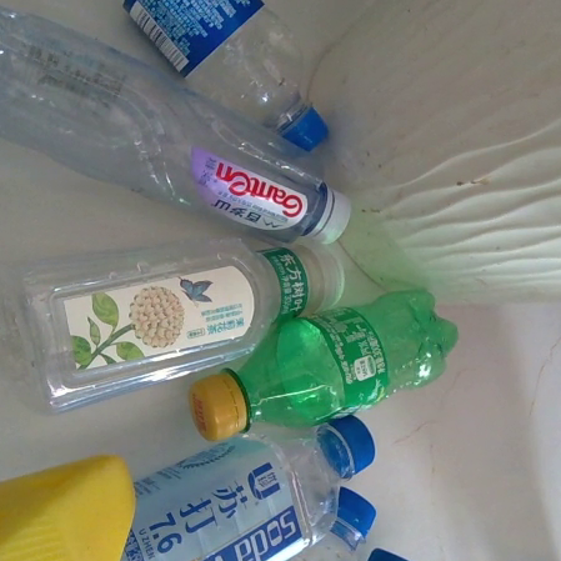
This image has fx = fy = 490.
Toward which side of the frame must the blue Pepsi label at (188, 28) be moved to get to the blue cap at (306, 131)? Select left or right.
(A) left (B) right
B
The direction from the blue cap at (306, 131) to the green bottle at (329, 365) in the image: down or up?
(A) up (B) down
B
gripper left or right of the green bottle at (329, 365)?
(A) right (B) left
A
